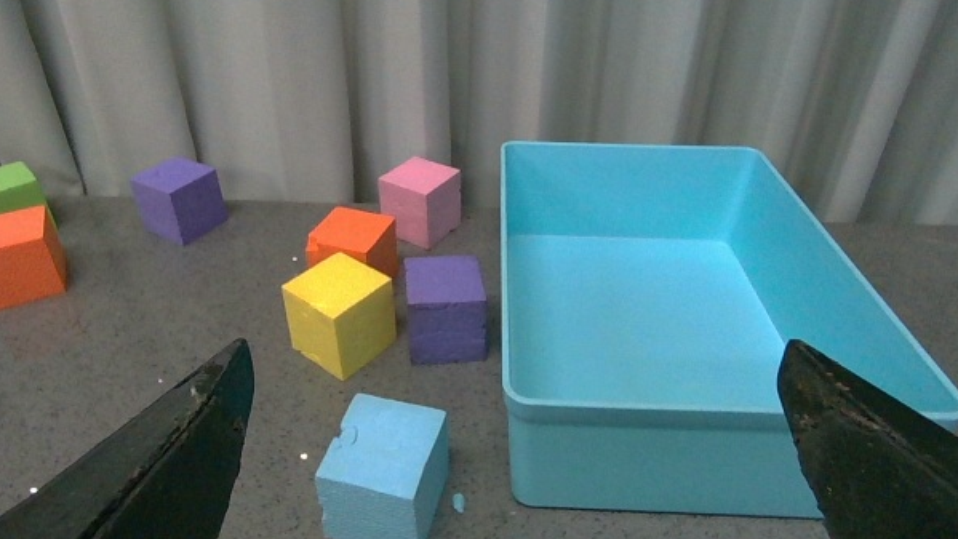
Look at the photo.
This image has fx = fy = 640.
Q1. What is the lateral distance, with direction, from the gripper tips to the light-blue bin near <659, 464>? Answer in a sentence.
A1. The off-center distance of the light-blue bin near <659, 464> from the gripper centerline is 10.6 cm to the right.

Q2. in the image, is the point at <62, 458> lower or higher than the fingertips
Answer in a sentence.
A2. In the image, the point at <62, 458> appears lower than the fingertips.

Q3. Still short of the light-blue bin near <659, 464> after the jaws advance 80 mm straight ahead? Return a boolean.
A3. True

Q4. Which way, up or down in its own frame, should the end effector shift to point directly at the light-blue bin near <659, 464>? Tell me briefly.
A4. You'd move down.

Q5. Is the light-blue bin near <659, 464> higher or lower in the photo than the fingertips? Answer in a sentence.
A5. In the photo, the light-blue bin near <659, 464> appears lower than the fingertips.

